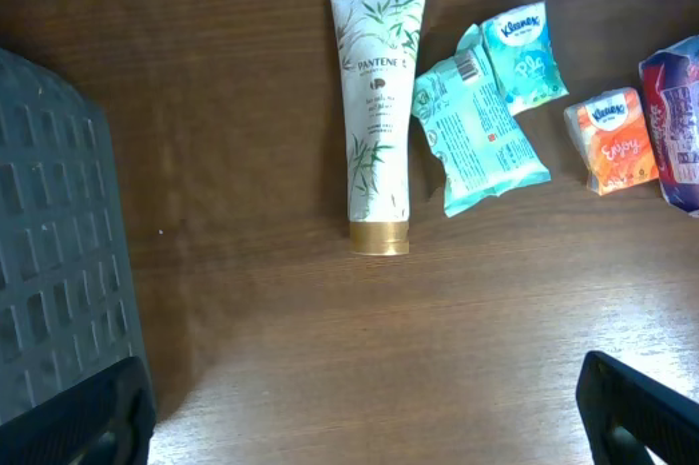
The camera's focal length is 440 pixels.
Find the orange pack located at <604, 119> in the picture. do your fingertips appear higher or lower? The fingertips are lower in the picture.
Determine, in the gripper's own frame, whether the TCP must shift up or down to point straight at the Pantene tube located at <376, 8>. It's up in the gripper's frame.
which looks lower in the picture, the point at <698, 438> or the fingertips The point at <698, 438> is lower in the picture.
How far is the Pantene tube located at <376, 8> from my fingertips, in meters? The gap is 0.307 m.
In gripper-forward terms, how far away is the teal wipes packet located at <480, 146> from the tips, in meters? That'd be 0.250 m.
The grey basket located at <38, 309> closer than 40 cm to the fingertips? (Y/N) Y.
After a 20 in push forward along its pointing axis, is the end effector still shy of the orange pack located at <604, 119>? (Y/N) N.
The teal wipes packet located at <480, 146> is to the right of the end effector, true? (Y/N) Y.
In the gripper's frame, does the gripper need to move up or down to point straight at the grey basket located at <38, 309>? Shift down.
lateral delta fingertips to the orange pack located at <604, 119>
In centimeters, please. Estimate: 18.6 cm to the right.
